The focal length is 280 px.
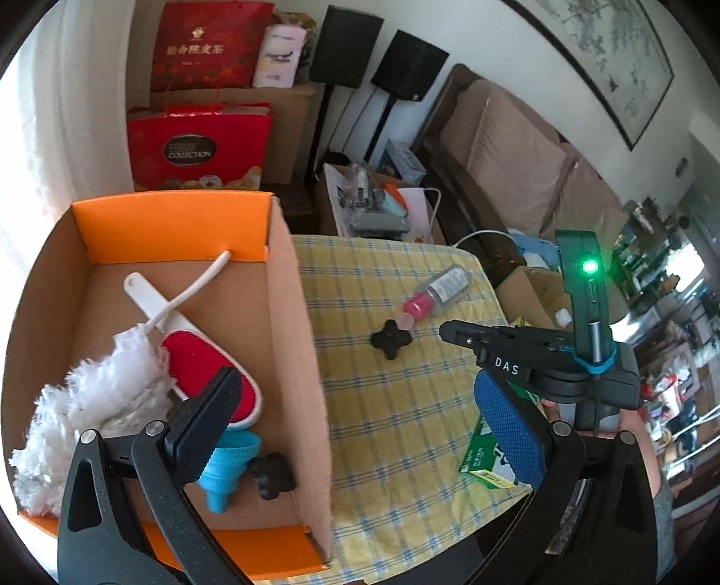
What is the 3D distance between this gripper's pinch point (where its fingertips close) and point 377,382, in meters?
0.157

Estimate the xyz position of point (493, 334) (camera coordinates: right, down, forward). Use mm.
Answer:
(118, 38, 218)

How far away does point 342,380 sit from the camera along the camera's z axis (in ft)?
0.865

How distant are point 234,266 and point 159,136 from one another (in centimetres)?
36.7

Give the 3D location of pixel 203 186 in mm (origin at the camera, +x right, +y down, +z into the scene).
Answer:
(-335, -227, 511)

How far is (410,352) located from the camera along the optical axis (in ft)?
1.016

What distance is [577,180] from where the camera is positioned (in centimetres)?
101.1

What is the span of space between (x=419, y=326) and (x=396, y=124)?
950 millimetres

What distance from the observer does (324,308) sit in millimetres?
306

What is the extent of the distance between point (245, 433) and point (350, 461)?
98 mm

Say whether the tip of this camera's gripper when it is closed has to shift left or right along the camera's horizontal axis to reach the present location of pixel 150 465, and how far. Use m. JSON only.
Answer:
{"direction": "left", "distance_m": 0.054}

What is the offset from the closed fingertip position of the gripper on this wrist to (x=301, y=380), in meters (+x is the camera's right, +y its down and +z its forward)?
(-0.038, 0.027, 0.053)

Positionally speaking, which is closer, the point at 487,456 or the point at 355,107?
the point at 487,456

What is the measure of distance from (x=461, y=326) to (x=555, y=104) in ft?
4.724

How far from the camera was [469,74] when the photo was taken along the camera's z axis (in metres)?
0.755

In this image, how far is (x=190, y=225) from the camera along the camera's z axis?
0.240 meters

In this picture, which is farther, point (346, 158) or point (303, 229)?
point (346, 158)

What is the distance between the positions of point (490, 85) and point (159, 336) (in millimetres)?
1140

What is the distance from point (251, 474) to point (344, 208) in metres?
0.591

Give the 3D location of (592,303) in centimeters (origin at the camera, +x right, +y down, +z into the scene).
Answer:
(13.5, 0.8, 11.7)

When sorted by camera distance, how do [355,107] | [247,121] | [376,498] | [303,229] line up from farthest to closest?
[355,107], [303,229], [247,121], [376,498]

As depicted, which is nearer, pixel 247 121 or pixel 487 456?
pixel 487 456

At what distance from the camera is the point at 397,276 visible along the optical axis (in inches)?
14.75

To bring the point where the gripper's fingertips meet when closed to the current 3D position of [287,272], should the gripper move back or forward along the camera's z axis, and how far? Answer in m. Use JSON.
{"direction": "forward", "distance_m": 0.088}

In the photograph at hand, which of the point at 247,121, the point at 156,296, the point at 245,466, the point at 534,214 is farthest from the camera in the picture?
the point at 534,214

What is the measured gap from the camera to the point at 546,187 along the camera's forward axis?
0.924 m

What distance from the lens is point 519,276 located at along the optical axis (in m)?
0.406
